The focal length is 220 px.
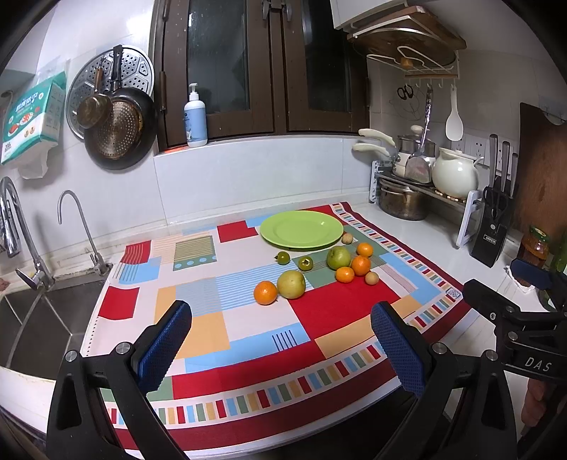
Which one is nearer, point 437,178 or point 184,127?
point 437,178

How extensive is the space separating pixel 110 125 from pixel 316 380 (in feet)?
2.195

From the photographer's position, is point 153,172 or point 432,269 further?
point 153,172

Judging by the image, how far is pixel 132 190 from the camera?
498mm

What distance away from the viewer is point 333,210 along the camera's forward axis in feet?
2.291

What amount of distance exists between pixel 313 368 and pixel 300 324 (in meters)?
0.080

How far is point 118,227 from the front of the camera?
0.521 meters

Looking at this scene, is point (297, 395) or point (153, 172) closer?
point (297, 395)

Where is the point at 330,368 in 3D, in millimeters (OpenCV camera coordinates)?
(65, 168, 244)

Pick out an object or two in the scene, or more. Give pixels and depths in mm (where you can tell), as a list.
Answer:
- empty green plate (301, 229): 593 mm
- yellow-green pear-like fruit (291, 284): 349 mm
- small tan fruit (371, 278): 376 mm
- patchwork cloth (248, 318): 331 mm
- orange (265, 292): 345 mm
- green box (32, 117)

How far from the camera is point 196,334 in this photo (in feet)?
0.983

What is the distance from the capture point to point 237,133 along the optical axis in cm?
60.2

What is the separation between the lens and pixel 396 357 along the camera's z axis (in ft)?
0.242

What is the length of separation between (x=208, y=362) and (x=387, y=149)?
775 mm

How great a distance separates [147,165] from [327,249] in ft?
1.718

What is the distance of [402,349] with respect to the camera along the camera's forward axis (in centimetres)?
7.1

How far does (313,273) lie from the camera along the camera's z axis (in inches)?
16.91

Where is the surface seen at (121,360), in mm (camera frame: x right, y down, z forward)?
(-59, 44, 54)
